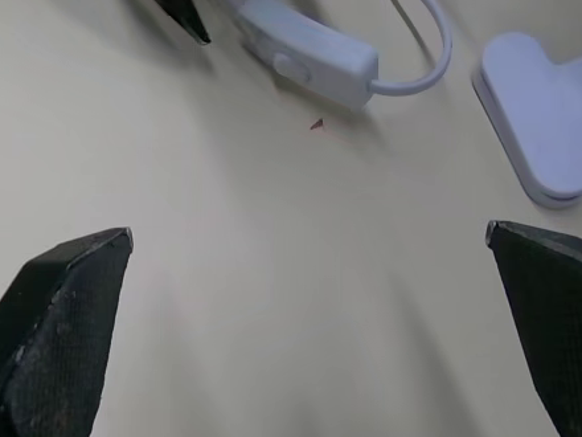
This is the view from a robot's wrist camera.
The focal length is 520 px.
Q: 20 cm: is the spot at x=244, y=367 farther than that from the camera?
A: No
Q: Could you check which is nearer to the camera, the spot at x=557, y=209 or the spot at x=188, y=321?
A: The spot at x=188, y=321
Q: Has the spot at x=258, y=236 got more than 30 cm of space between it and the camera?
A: No
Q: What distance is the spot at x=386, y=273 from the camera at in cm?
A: 19.4 cm
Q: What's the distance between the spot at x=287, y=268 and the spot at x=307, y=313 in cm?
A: 1.7 cm
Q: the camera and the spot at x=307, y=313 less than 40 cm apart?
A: Yes
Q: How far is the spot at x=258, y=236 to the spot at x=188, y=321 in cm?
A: 3.9 cm
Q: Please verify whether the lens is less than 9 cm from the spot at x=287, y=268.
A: No
